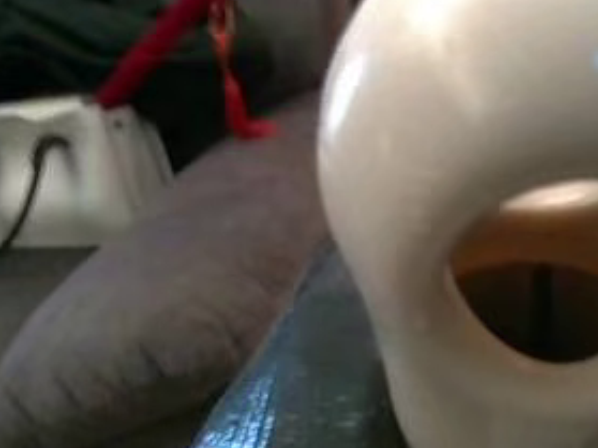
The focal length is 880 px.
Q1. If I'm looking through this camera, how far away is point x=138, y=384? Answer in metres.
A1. approximately 0.766 metres

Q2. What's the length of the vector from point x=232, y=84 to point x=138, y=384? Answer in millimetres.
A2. approximately 397 millimetres

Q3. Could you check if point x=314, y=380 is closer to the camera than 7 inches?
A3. yes

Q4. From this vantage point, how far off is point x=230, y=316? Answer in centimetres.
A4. approximately 78.5 centimetres

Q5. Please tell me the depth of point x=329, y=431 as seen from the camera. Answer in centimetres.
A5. approximately 6.3 centimetres

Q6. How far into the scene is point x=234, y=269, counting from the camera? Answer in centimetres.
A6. approximately 82.9 centimetres

